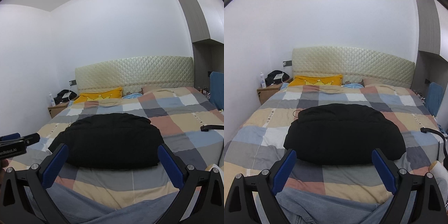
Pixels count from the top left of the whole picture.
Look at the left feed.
[INFO] 3D dist the spot at pixel [202, 125] to the spot at pixel [155, 77] (cm): 92.0
[INFO] larger camera distance the spot at pixel [46, 47] or the spot at pixel [91, 127]: spot at pixel [46, 47]
[INFO] the spot at pixel [155, 77] depth (cm): 126.0
[INFO] nearer the camera, the spot at pixel [42, 121] or the spot at pixel [202, 125]: spot at pixel [202, 125]
